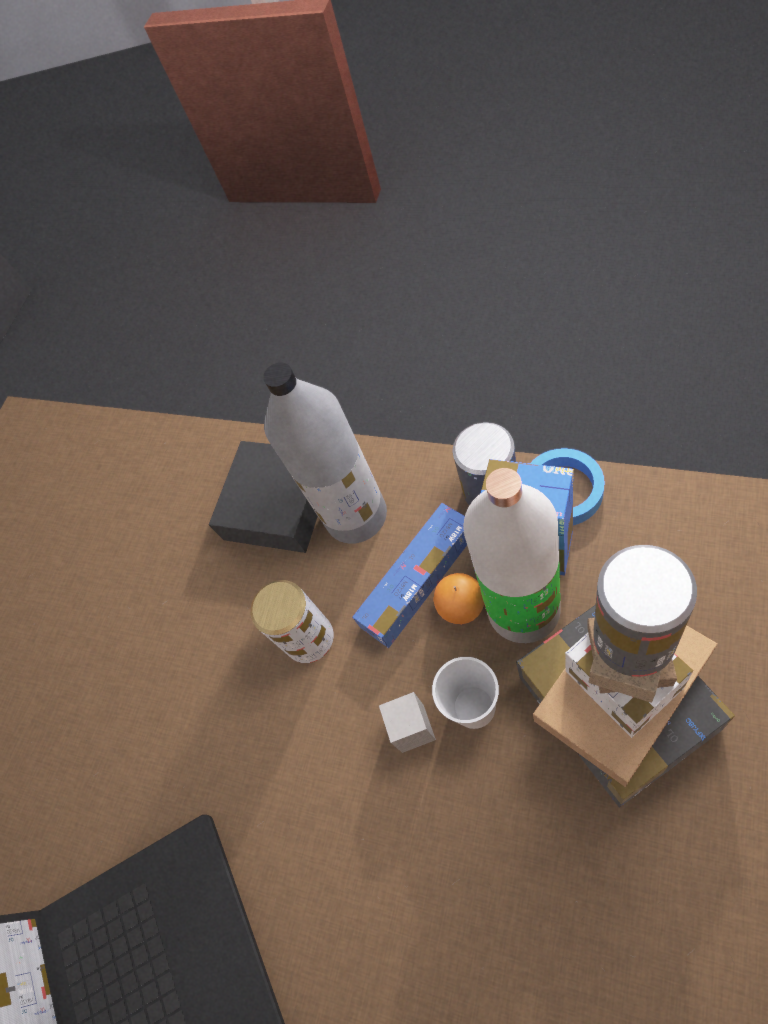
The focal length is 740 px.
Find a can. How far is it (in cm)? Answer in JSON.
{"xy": [642, 609], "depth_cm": 50.5}
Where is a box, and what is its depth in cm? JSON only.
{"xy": [413, 576], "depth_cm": 90.0}
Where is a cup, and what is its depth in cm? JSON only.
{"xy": [466, 692], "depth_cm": 85.9}
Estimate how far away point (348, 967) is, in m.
0.760
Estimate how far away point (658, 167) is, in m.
2.394
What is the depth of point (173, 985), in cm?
77.7
